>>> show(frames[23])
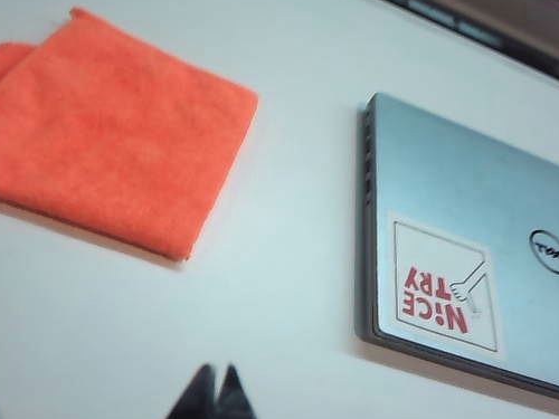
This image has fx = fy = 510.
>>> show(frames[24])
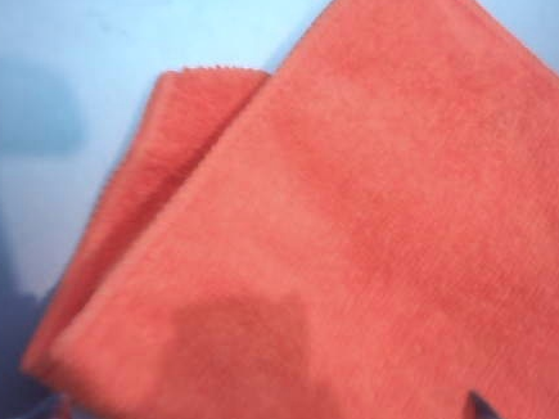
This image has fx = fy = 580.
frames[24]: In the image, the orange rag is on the right.
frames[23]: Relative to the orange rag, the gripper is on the right.
